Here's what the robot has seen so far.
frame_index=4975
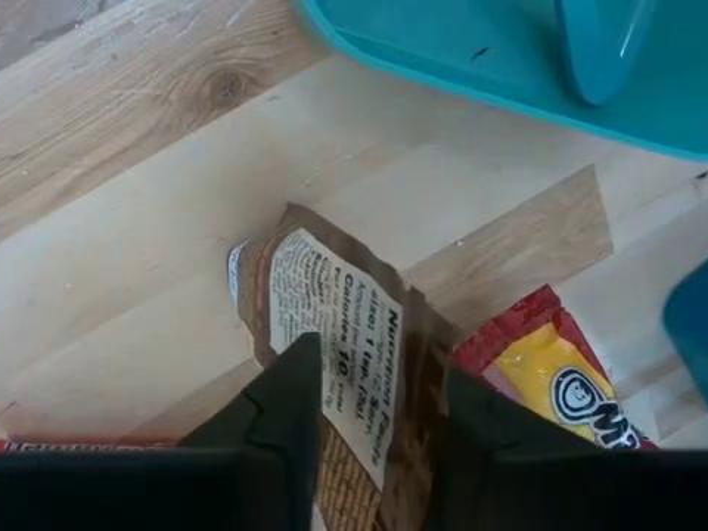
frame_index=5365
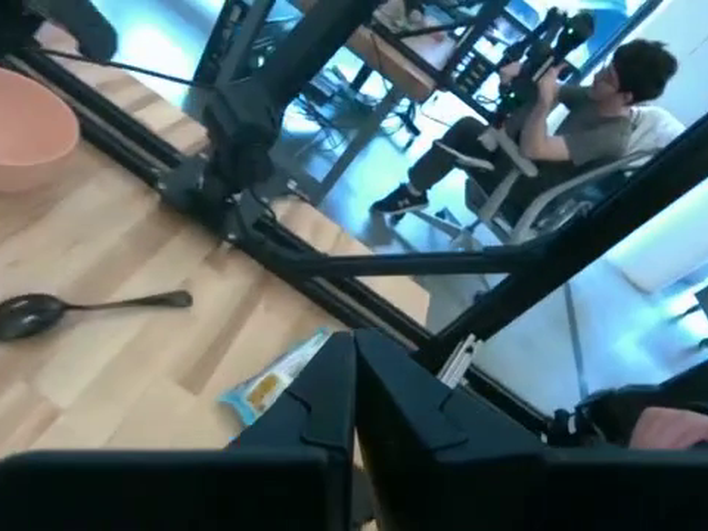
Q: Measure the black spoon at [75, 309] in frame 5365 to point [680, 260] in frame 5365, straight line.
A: Approximately 175 in.
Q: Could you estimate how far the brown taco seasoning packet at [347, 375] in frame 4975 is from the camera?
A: Approximately 4 in.
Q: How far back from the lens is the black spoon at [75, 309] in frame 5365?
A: Approximately 17 in.
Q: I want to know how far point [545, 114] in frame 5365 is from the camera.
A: Approximately 81 in.
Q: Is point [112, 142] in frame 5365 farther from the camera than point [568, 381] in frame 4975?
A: Yes.
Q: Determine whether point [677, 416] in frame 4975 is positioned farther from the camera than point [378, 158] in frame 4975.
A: Yes.
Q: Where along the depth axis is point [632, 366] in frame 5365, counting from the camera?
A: Approximately 128 in.
